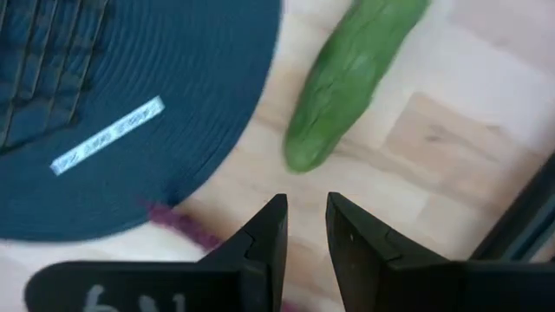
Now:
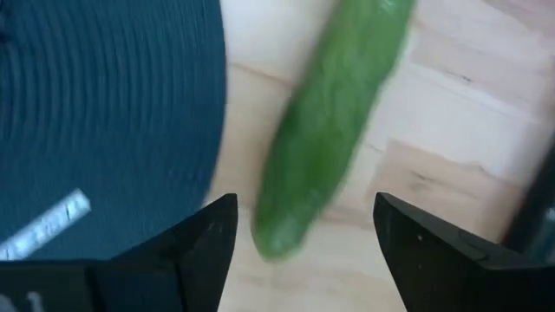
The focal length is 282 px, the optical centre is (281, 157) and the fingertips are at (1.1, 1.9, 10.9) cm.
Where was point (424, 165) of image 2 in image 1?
[444, 120]
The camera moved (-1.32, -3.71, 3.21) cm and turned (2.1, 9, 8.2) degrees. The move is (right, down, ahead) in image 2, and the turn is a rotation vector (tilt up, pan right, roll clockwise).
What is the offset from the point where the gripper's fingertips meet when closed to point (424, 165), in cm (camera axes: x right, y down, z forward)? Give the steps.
Same point in image 1: (444, 120)
Lens distortion: small
Without the rotation = (444, 120) rotated by (-2.1, -9, -8.2) degrees = (383, 115)
Shift in y = 115 - 165 = -50 px
Pixels from centre = 115 - 157 = -42 px
Depth = (focal length * move down - pixels from centre * move ahead) / shift = (282 * (-3.71) - (-42) * 3.21) / (-50) = (-1046.22 - (-134.82)) / (-50) = -911.4 / (-50) = 18.2 cm
Right of the camera = (x - centre x) * depth / focal length = (424 - 281) * 18.2 / 282 = 9.2 cm
Down from the camera = (y - centre y) * depth / focal length = (165 - 157) * 18.2 / 282 = 0.5 cm
From the fingertips = (right, down, depth) - fingertips = (9.2, 0.5, 18.2) - (1.1, 1.9, 10.9) = (8.1, -1.4, 7.3) cm
Would the fingertips close on that exact spot? no
